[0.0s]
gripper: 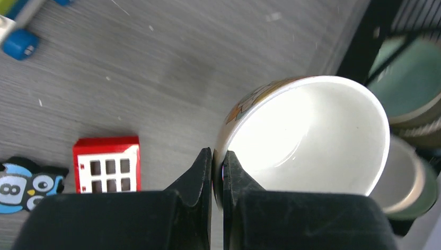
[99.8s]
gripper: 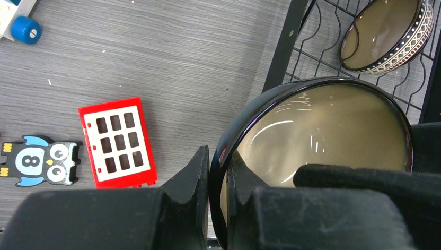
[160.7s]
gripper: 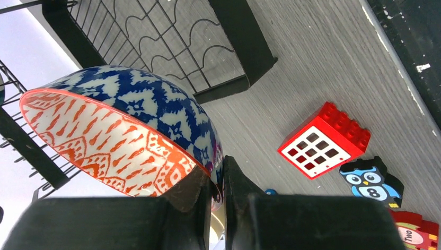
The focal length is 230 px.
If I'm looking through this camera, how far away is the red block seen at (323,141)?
10.6 inches.

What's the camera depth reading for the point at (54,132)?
5.7 inches.

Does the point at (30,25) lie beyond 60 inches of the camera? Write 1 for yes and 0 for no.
0

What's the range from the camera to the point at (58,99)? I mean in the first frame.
9.3 inches.

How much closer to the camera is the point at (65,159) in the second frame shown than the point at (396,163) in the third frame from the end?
2.7 inches.

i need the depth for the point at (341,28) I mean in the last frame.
8.6 inches.

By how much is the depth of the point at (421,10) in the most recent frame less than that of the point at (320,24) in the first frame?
6.1 inches.

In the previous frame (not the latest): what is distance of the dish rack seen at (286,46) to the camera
10.9 inches.

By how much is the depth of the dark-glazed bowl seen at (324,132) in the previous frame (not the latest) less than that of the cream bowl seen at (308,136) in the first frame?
1.0 inches.

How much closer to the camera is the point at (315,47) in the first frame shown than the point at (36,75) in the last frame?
13.2 inches.

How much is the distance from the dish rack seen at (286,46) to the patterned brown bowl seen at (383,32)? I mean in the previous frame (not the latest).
5.2 inches.

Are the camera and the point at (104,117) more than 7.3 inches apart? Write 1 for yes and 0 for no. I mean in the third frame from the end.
1

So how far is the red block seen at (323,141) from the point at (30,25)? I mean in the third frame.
34.7 inches.

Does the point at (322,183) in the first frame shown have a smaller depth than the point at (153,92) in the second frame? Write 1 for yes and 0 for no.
1

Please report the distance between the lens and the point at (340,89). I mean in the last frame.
10.0 inches.

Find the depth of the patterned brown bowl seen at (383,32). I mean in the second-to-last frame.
11.5 inches.

